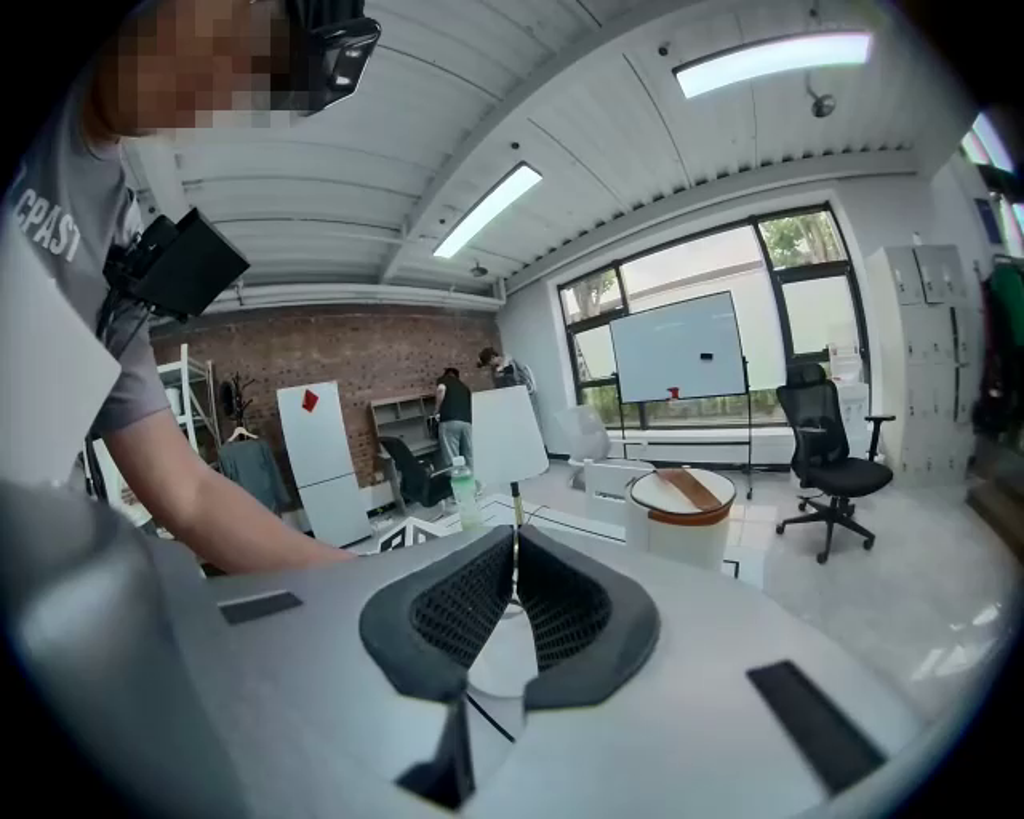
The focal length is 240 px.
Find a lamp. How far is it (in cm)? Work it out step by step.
Position in the image: (509, 453)
Edge pixels: (474, 462), (544, 452)
Apparent span = √((544 − 474)² + (462 − 452)²) = 71 px
Real span ≈ 13.7 cm
Distance from the camera = focal length × real span ÷ apparent span = 240 × 13.7 ÷ 71 = 46.3 cm
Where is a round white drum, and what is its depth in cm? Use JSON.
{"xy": [669, 522], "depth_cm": 22.6}
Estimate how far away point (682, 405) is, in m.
2.482
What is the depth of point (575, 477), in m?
1.649
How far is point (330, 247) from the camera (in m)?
1.788
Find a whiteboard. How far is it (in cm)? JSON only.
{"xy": [684, 346], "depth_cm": 189.3}
